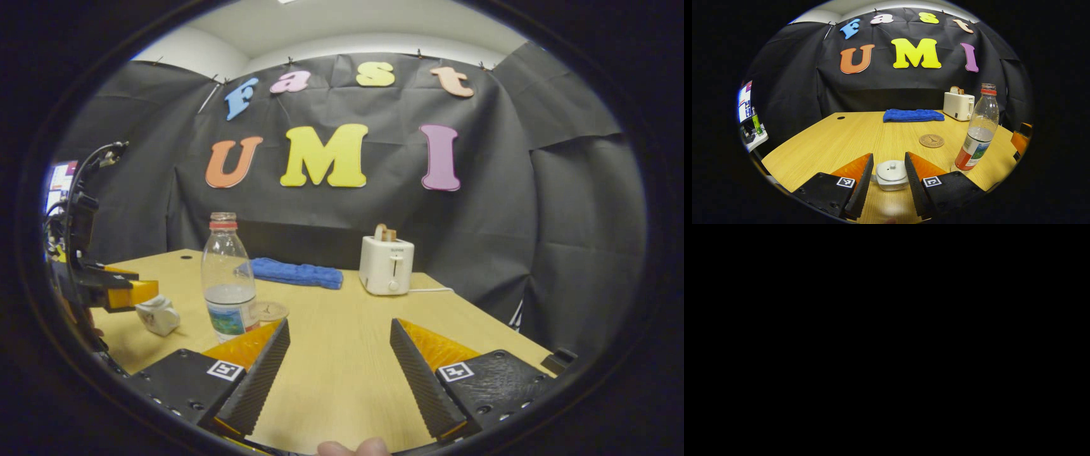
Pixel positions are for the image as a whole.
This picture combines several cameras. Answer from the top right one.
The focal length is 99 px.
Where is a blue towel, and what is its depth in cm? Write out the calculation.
Pixel: (913, 115)
Endpoints: (883, 115), (944, 115)
Apparent span = 944 - 883 = 61 px
True span ≈ 33.6 cm
Depth = focal length · true span / apparent span = 99 · 33.6 / 61 = 54.5 cm
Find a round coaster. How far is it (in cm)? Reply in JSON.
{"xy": [931, 140], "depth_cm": 29.9}
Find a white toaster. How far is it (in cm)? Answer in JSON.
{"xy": [959, 105], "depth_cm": 42.7}
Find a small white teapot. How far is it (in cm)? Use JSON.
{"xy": [891, 176], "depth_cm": 10.8}
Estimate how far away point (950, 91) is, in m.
0.533
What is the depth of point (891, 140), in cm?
33.1
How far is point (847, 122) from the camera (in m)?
0.515
